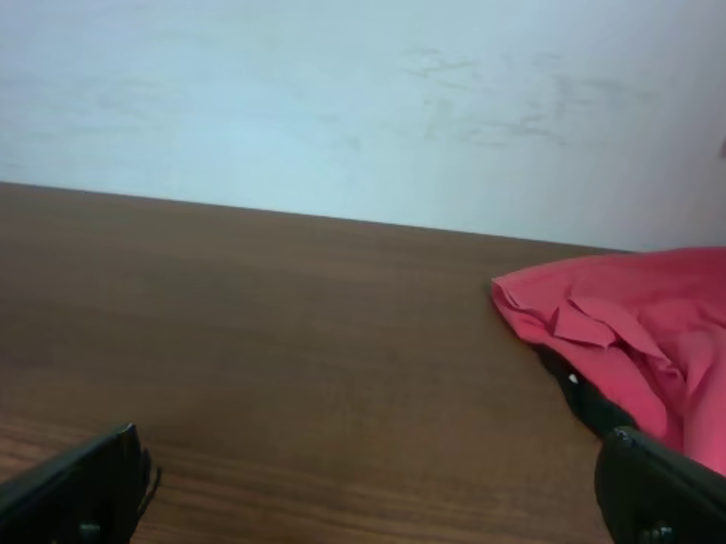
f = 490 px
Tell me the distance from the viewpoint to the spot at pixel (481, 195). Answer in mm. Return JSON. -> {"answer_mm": 597}
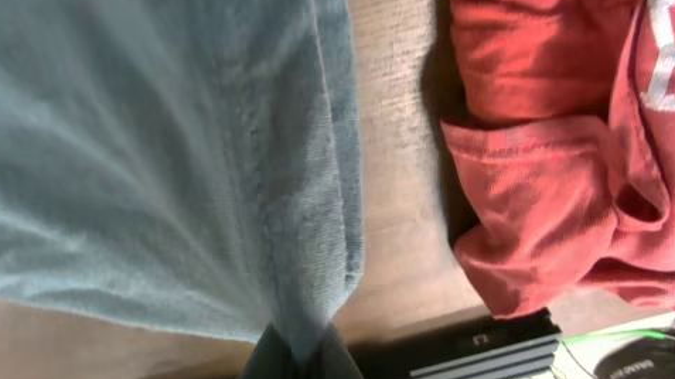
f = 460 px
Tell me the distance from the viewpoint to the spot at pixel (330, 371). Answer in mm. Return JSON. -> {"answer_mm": 70}
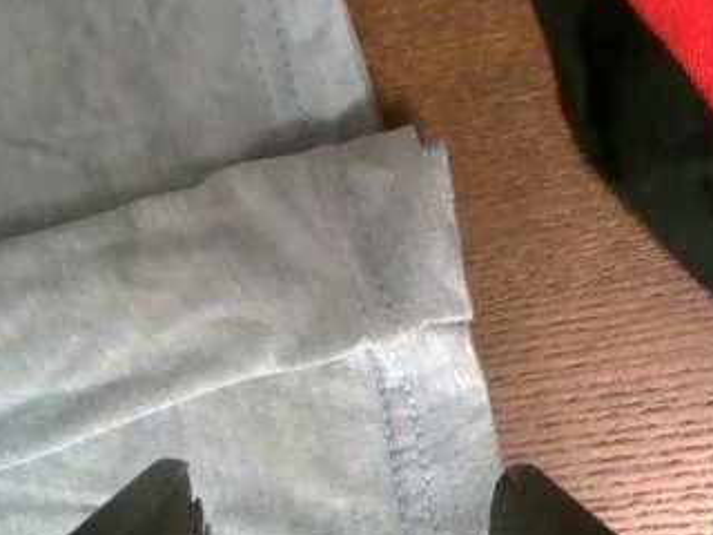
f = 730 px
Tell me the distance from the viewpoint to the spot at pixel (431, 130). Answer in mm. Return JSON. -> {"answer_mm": 146}
